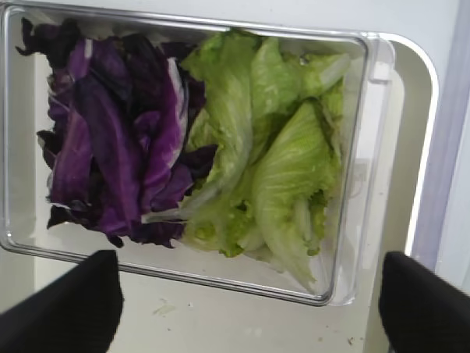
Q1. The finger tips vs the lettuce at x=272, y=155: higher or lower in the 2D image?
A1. lower

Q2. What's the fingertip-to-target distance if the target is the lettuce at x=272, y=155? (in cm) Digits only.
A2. 8.3

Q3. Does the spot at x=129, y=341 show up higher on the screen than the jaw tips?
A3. no

